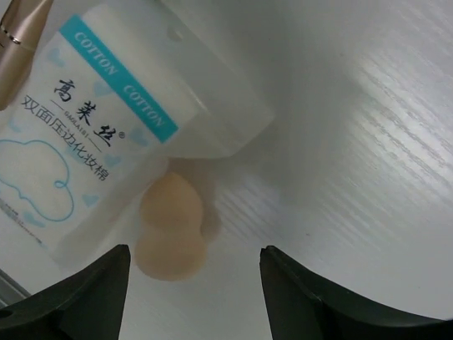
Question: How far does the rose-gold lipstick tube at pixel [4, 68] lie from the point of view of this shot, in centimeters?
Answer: 17.1 centimeters

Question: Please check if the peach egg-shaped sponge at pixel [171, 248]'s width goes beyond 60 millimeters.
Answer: No

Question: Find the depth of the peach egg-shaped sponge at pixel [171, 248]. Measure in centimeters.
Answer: 16.9 centimeters

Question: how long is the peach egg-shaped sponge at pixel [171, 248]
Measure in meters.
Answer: 0.057 meters

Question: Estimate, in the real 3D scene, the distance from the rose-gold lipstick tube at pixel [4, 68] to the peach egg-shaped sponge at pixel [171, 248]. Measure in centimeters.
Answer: 12.9 centimeters

